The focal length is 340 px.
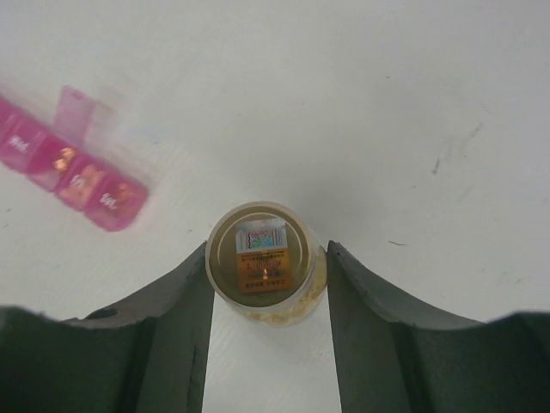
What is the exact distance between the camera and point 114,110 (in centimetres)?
27.7

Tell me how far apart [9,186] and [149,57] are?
158 mm

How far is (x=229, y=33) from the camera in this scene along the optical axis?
0.919ft

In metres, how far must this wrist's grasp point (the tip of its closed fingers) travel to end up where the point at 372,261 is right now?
0.134

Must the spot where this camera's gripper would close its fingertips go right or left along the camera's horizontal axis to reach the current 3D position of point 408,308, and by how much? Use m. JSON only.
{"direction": "right", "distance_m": 0.032}

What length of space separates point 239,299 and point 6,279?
10.20 inches

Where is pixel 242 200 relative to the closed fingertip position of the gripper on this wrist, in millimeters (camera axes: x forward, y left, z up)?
(116, 25, 26)

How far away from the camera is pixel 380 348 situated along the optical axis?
7.0cm

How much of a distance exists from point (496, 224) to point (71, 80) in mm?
364

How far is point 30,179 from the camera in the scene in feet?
0.843

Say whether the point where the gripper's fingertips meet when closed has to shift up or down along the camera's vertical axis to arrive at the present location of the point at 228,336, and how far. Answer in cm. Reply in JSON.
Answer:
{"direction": "down", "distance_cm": 7.9}

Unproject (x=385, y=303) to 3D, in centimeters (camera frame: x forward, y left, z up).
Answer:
(8.1, -2.7, -2.2)

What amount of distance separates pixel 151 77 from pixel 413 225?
245mm

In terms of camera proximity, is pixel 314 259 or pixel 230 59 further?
pixel 230 59

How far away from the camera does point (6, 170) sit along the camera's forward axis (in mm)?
276

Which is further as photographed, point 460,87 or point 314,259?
point 460,87

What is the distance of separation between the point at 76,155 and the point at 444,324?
276 mm

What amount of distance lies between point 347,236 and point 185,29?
219 millimetres

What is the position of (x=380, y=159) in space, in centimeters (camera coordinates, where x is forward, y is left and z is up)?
(26.5, -8.3, 4.1)

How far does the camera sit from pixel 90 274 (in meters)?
0.266

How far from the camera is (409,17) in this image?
275mm

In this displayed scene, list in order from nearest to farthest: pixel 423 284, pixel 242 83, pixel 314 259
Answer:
pixel 314 259 → pixel 423 284 → pixel 242 83

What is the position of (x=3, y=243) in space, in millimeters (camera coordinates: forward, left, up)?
(271, 222, -27)

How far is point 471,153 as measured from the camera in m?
0.263

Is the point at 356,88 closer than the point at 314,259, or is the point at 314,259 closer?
the point at 314,259

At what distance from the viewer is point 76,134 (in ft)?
0.906

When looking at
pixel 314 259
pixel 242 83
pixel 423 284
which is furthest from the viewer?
pixel 242 83
